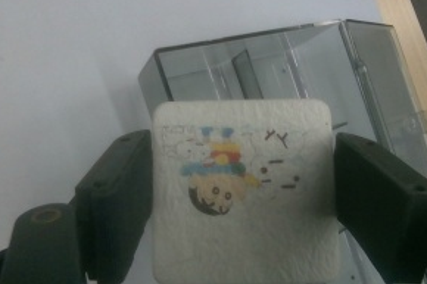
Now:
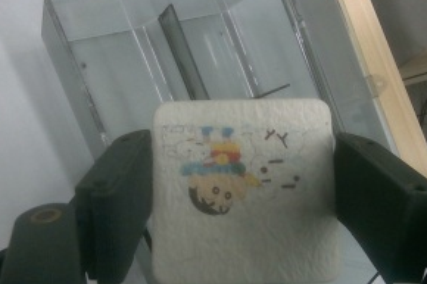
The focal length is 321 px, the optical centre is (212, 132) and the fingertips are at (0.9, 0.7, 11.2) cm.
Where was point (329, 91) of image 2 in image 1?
[385, 129]
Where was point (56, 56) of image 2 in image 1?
[149, 93]
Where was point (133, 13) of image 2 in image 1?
[211, 57]
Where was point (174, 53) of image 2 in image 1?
[242, 87]
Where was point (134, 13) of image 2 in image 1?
[212, 57]
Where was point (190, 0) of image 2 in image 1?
[262, 45]
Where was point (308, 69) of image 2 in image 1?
[366, 108]
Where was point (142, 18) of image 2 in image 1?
[217, 60]
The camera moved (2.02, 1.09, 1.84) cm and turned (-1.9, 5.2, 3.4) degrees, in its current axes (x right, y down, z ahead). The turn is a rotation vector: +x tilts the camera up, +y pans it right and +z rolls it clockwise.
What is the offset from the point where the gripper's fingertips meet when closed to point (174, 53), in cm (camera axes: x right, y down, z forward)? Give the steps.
In image 1: (242, 87)
Lens distortion: small
With the camera's turn undone = (242, 87) rotated by (1.9, -5.2, -3.4) degrees = (210, 75)
Shift in x = 210 - 174 = 36 px
Pixels from centre = 210 - 212 = -2 px
Depth = (focal length * move right - pixels from centre * move ahead) / shift = (321 * 2.02 - (-2) * 1.84) / 36 = (648.42 - (-3.68)) / 36 = 652.1 / 36 = 18.1 cm
Right of the camera = (x - centre x) * depth / focal length = (174 - 212) * 18.1 / 321 = -2.1 cm
Down from the camera = (y - centre y) * depth / focal length = (53 - 132) * 18.1 / 321 = -4.5 cm
Offset = (right, down, depth) - fingertips = (-2.1, -4.5, 18.1) - (0.9, 0.7, 11.2) = (-3.0, -5.2, 6.9) cm
Is that point where the fingertips would close? no
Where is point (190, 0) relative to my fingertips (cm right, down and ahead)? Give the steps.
In image 1: (262, 45)
Lens distortion: small
With the camera's turn undone = (262, 45) rotated by (1.9, -5.2, -3.4) degrees = (227, 32)
Shift in x = 227 - 190 = 37 px
Pixels from centre = 227 - 212 = 15 px
Depth = (focal length * move right - pixels from centre * move ahead) / shift = (321 * 2.02 - 15 * 1.84) / 37 = (648.42 - 27.6) / 37 = 620.82 / 37 = 16.8 cm
Right of the camera = (x - centre x) * depth / focal length = (190 - 212) * 16.8 / 321 = -1.2 cm
Down from the camera = (y - centre y) * depth / focal length = (0 - 132) * 16.8 / 321 = -6.9 cm
Offset = (right, down, depth) - fingertips = (-1.2, -6.9, 16.8) - (0.9, 0.7, 11.2) = (-2.1, -7.6, 5.6) cm
Is that point where the fingertips would close? no
